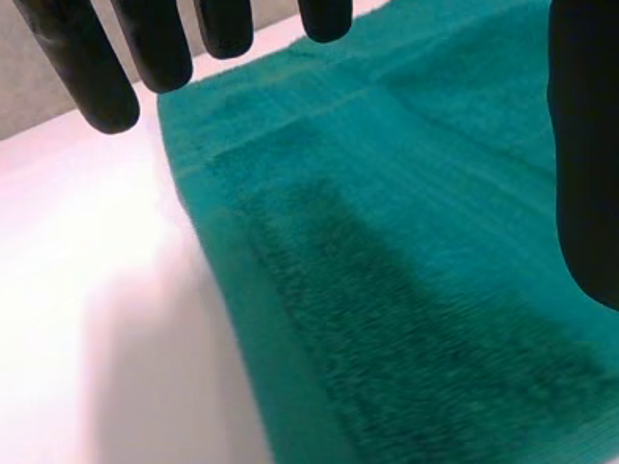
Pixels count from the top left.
Distance of point <375, 3> from the lens?
A) 0.56m
B) 1.21m
C) 2.62m
D) 0.26m
A) 0.56m
Camera distance of point <24, 282>?
A) 0.32m
B) 1.23m
C) 2.41m
D) 0.63m
A) 0.32m
Does point <46, 260> lie beyond 0.73m of the camera?
A) Yes
B) No
B) No
How far into the scene is point <44, 381>, counting from the camera?
A) 0.78m
B) 0.44m
C) 0.14m
D) 0.25m
D) 0.25m
How far does the camera sit from point <84, 447>?
A) 0.04m
B) 0.12m
C) 0.07m
D) 0.21m
D) 0.21m
What depth would a depth sensor at the camera report for point <120, 187>?
A) 0.38m
B) 0.12m
C) 0.22m
A) 0.38m
dist point <46, 260> to point <120, 187>?
A) 0.04m
B) 0.07m
B) 0.07m
